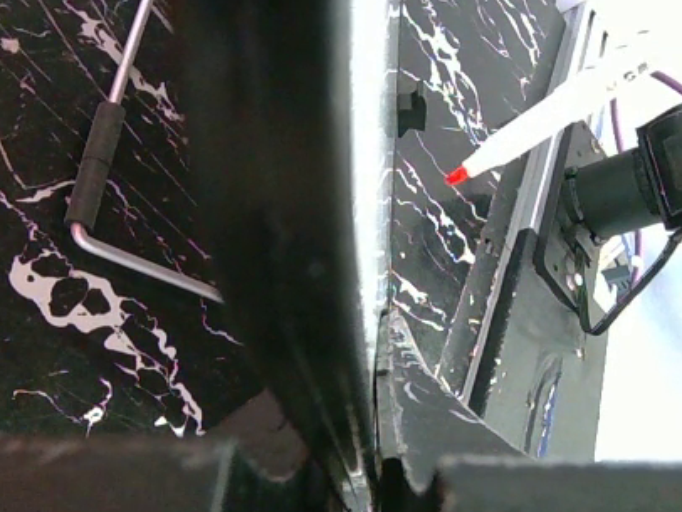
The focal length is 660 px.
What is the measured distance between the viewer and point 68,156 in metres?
0.253

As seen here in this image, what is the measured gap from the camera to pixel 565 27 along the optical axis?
0.662 m

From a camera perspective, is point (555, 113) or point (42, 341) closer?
point (555, 113)

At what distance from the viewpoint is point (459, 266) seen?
411 millimetres

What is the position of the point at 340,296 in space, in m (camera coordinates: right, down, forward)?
(0.000, 0.003, 0.053)

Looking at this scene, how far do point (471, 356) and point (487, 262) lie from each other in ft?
0.231

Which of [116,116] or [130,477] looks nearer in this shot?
[130,477]

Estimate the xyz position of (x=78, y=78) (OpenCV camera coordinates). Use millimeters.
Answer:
(-105, -71, 263)

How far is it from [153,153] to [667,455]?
494 millimetres

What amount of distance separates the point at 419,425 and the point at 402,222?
0.972 ft

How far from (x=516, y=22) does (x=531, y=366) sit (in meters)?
0.320

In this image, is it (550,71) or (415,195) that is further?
(550,71)

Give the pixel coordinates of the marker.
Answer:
(548, 126)

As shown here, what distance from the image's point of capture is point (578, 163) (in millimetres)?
556

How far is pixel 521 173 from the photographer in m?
0.509

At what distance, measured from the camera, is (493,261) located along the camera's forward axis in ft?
1.469

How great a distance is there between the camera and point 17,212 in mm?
233

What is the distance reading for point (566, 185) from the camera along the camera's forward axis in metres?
0.522
